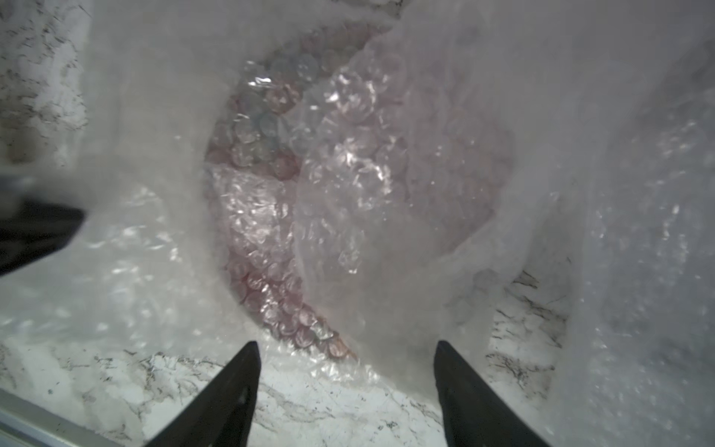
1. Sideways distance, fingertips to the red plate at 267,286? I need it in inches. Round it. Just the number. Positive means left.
+2
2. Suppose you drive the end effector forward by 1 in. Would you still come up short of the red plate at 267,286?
Yep
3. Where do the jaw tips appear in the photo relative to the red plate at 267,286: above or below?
Below
